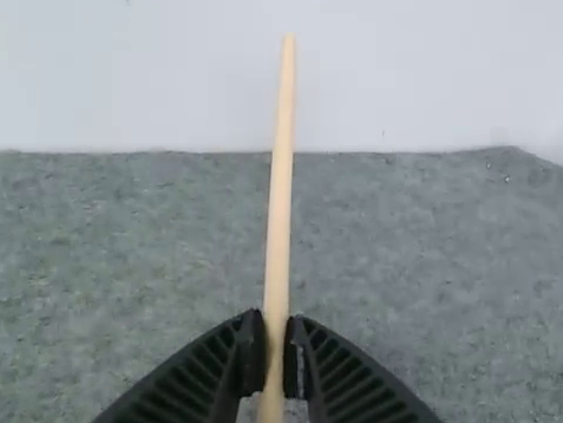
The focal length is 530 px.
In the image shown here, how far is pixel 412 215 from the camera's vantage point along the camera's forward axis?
45.0cm

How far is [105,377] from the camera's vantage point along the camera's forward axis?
311 mm

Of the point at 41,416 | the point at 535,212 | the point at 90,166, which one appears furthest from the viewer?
the point at 535,212

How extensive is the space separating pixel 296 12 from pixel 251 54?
0.152 ft

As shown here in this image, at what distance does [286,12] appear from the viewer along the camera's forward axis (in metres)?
0.393

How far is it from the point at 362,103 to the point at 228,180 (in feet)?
0.453

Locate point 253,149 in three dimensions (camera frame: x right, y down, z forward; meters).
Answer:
(-0.025, -0.055, 0.478)

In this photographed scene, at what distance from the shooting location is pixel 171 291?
1.172 feet

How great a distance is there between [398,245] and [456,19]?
0.188m

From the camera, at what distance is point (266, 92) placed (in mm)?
440

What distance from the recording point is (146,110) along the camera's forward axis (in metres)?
0.428

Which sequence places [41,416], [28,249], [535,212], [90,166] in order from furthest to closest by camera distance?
1. [535,212]
2. [90,166]
3. [28,249]
4. [41,416]

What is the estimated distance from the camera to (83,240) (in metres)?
0.373

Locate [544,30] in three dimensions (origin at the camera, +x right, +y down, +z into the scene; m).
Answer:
(0.228, -0.157, 0.454)

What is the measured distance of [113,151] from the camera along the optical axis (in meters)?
0.443

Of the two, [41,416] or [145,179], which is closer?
[41,416]

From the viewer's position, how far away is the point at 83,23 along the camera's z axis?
0.369 m

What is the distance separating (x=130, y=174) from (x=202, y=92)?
0.279 feet

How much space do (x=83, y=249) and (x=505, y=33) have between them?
1.240ft

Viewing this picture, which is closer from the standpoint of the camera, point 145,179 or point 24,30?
point 24,30

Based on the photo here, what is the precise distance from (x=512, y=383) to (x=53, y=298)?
30.5cm

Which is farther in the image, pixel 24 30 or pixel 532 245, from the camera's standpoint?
pixel 532 245

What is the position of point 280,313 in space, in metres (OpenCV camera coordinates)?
(0.000, 0.027, 0.141)
